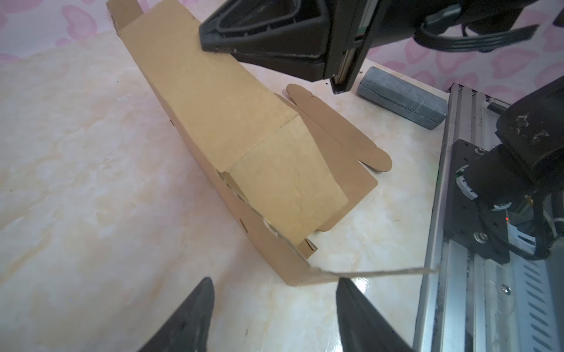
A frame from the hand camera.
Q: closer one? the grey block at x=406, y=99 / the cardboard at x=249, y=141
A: cardboard
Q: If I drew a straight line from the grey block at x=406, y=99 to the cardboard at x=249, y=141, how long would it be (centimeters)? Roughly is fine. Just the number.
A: 39
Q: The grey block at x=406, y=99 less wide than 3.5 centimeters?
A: no
